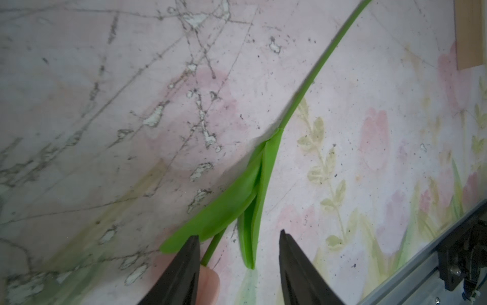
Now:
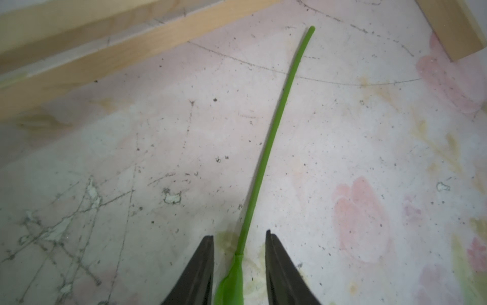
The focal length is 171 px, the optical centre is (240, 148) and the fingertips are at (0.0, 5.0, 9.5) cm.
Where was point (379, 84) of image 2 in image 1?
[415, 55]
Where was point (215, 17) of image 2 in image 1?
out of view
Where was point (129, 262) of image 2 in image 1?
[236, 75]
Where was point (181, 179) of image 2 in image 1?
[284, 37]
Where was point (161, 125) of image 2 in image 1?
out of view
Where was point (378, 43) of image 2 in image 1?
[424, 26]
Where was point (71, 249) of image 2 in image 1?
[202, 40]
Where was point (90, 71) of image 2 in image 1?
out of view
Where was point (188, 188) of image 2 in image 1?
[286, 47]
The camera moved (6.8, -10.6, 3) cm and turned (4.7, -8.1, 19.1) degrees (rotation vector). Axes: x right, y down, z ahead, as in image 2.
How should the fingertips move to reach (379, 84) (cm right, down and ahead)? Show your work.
Match in image 1: (415, 55)
Lens distortion: small
With the camera's turn undone = (415, 55) rotated by (-4.7, 8.1, -19.1) degrees = (415, 0)
Disparity in y = 0 - 84 = -84 px
Pixels from centre = 0 - 148 = -148 px
Depth = (focal length · move down - pixels from centre · move ahead) / disparity = (171 · (-10.6) - (-148) · 3) / (-84) = (-1812.6 - (-444)) / (-84) = -1368.6 / (-84) = 16.3 cm
Right of the camera ≈ 13.4 cm
Down from the camera ≈ -5.7 cm
From the fingertips = (right, down, depth) - fingertips = (13.4, -5.7, 16.3) - (0.0, 5.0, 9.5) = (13.4, -10.7, 6.8) cm
Is that point where the fingertips would close? no
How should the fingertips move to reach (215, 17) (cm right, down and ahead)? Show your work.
Match in image 1: out of view, so can't triangulate
Depth ≈ 11.9 cm
Right of the camera ≈ -1.7 cm
Down from the camera ≈ -8.6 cm
From the fingertips = (right, down, depth) - fingertips = (-1.7, -8.6, 11.9) - (0.0, 5.0, 9.5) = (-1.7, -13.6, 2.4) cm
Is that point where the fingertips would close? no
